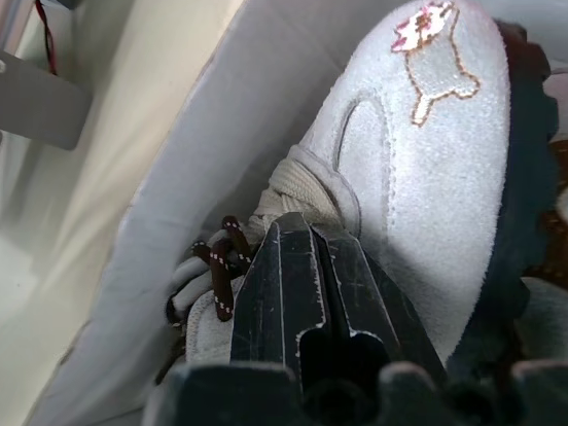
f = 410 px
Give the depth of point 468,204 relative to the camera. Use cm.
8.1 cm
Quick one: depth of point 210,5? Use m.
0.216 m
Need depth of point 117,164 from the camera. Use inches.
8.9 in
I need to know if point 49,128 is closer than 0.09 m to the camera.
No
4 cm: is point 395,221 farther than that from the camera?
Yes
